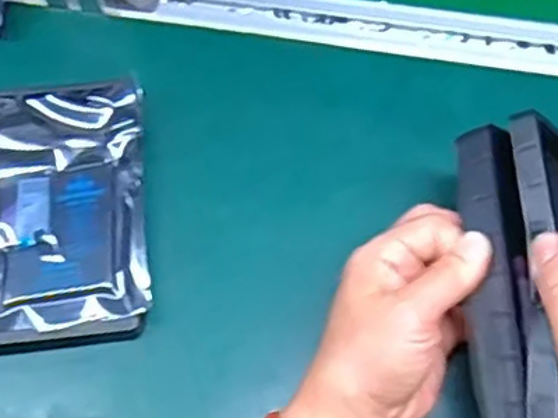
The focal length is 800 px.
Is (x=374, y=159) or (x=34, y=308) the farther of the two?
(x=374, y=159)

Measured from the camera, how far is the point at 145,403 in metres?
0.429

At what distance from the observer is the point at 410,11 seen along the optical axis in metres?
0.535

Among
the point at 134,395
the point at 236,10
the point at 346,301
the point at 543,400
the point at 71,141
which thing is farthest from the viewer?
the point at 236,10

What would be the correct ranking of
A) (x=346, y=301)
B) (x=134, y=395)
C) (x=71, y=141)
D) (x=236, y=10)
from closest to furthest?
(x=346, y=301) → (x=134, y=395) → (x=71, y=141) → (x=236, y=10)

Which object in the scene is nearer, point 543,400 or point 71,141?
point 543,400

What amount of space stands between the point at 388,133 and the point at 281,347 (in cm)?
14.8

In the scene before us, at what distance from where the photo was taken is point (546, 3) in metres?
0.538

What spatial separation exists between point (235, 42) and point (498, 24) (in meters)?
0.177

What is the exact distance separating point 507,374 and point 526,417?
0.021m

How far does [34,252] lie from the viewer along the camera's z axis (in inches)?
18.06

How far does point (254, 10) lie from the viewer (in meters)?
0.543

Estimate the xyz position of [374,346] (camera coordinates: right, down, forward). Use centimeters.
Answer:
(4.2, 6.0, 35.5)

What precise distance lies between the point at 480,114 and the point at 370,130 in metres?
0.069

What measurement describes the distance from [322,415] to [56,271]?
0.581 feet

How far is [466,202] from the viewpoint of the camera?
402 millimetres

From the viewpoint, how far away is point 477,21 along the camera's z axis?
1.735 ft

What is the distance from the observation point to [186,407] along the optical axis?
0.431 meters

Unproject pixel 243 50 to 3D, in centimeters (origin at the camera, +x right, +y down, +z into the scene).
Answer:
(-2.4, -10.7, 53.6)

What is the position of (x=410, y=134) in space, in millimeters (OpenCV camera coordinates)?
(81, -46, 489)

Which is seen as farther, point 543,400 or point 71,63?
point 71,63

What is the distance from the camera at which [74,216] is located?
46.5cm

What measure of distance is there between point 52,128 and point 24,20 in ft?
0.306
